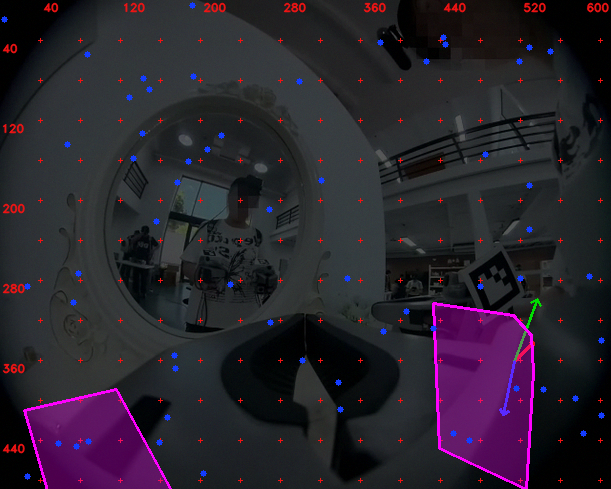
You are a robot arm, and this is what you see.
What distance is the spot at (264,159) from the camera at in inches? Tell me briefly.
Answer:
About 14.1 inches from the camera.
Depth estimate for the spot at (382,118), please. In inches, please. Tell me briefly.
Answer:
106.2 inches.
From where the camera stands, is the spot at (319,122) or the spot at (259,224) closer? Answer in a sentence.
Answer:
Pretty sure it's the spot at (259,224).
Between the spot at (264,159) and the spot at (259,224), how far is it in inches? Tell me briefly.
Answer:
Around 7.3 inches.
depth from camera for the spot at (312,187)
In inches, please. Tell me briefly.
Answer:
Approximately 15.3 inches.
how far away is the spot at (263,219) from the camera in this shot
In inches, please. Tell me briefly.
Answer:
Roughly 13.7 inches.
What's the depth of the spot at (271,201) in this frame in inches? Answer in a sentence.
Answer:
The camera is 14.3 inches from the spot at (271,201).
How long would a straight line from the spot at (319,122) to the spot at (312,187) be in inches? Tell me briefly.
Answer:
15.8 inches
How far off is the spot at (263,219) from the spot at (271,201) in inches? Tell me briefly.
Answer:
Looks like 2.2 inches.
